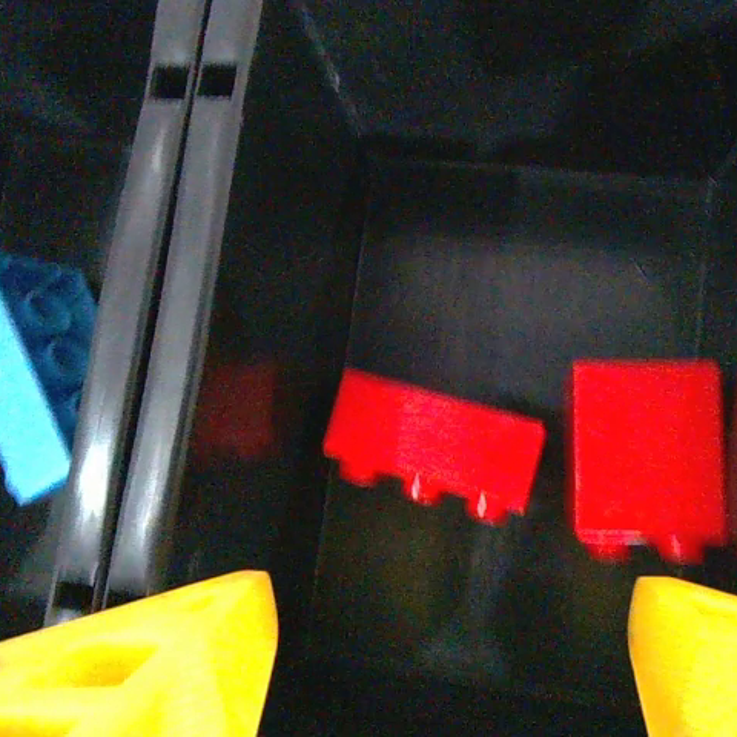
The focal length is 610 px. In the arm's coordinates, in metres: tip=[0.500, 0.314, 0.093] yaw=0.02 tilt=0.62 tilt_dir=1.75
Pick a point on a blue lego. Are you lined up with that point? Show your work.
Blue lego: pixel (25, 307)
Where the gripper would land if lowered straight down: (485, 556)
Gap right in the picture ~ -0.117 m
Gap up in the picture ~ 0.063 m
Picture right, in the arm's axes = (cos(yaw), sin(yaw)) = (cos(0.02), sin(0.02)) = (1.000, 0.020)
Picture up, in the arm's axes = (-sin(yaw), cos(yaw)) = (-0.020, 1.000)
Move = gap right * picture right + gap up * picture up = -0.117 * (1.000, 0.020) + 0.063 * (-0.020, 1.000) = (-0.118, 0.061) m
New position = tip + move = (0.500, 0.314) + (-0.118, 0.061) = (0.382, 0.375) m
Distance to move = sqrt((-0.118)**2 + 0.061**2) = 0.133 m
Lined up (within 0.02 m)? 0.133 >= 0.02, so no
